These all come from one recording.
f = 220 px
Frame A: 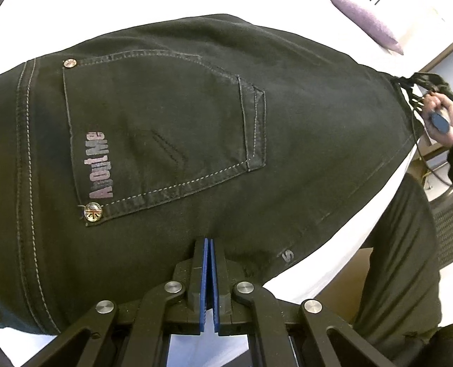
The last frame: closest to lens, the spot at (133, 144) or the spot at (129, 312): the spot at (129, 312)
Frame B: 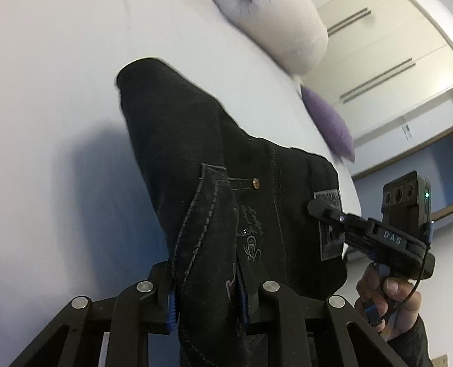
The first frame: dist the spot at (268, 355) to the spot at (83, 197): 12.0 cm
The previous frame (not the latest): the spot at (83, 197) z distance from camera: 10.8 cm
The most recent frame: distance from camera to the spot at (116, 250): 15.2 cm
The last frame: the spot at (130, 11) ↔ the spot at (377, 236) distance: 53.4 cm
